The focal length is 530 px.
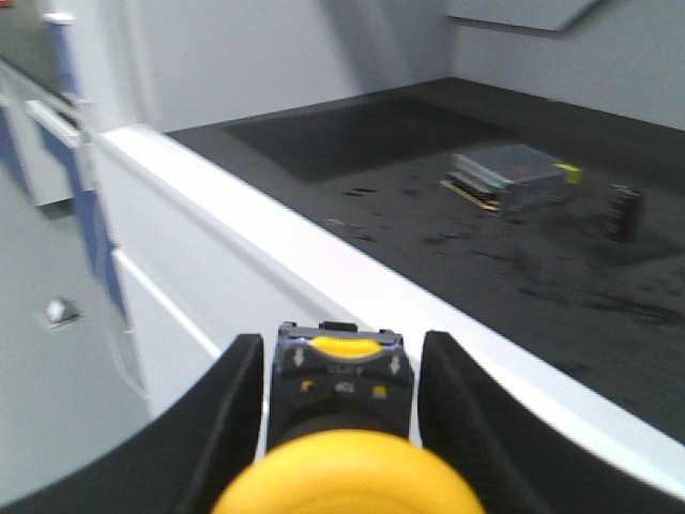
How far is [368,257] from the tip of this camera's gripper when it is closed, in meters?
0.397

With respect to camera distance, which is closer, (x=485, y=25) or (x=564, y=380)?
(x=564, y=380)

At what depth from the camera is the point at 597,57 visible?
0.988 metres

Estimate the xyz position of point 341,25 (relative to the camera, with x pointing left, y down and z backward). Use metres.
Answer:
(-0.002, -0.400, -0.990)

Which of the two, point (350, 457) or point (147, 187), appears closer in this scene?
point (350, 457)

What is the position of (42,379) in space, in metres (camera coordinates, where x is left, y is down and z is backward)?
(0.856, 0.399, -1.539)

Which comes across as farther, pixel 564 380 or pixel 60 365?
pixel 60 365

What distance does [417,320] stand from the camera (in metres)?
0.397

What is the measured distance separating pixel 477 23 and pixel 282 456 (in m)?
1.219

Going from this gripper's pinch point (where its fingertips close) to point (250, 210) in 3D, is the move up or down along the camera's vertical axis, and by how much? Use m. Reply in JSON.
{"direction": "up", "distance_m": 0.062}

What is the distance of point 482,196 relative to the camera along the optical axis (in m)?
0.618

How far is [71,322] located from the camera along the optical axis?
177.3 centimetres

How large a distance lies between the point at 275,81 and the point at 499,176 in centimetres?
49.0

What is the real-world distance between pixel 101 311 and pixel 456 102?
1403 mm

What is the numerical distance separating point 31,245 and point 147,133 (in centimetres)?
175.6

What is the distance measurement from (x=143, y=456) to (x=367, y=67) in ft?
3.503

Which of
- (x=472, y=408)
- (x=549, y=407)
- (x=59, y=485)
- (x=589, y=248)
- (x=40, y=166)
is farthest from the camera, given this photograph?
(x=40, y=166)

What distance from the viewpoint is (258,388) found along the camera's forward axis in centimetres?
11.1

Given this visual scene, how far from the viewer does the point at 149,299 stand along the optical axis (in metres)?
0.868

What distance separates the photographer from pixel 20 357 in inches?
64.03

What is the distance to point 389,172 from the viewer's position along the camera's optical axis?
70.8 centimetres

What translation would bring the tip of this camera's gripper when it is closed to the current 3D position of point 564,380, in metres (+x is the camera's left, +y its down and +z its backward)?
(-0.143, 0.060, -0.223)

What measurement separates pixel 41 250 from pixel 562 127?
6.740 ft

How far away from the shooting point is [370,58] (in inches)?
41.97

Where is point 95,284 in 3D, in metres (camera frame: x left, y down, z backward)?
(0.901, 0.161, -1.969)

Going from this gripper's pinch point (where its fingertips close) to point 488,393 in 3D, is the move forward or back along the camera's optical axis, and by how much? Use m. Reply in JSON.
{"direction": "back", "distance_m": 0.030}

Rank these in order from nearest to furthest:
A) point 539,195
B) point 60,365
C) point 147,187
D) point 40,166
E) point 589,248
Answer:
point 589,248 → point 539,195 → point 147,187 → point 60,365 → point 40,166
